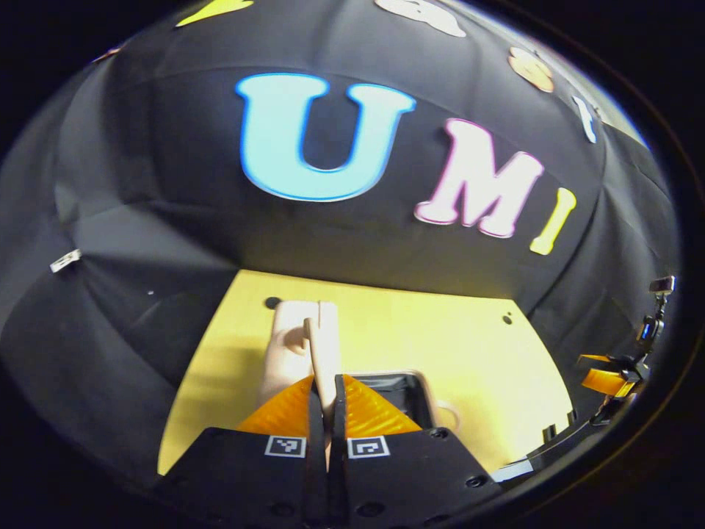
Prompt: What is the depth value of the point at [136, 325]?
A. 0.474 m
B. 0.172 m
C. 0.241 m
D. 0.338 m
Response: A

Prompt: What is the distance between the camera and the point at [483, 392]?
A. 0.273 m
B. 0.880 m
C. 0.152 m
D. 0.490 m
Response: D

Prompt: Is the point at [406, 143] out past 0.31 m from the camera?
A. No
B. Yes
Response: B

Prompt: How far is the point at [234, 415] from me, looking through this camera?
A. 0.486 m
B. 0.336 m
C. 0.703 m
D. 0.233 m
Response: B

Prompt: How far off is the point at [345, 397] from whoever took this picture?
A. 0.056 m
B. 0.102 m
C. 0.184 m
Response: B

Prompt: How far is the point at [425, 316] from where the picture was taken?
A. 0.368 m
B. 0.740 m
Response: B

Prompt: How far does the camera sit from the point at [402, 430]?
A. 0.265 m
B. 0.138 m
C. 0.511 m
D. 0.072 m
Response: D

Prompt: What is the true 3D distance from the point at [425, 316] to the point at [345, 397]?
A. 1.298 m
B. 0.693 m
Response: B

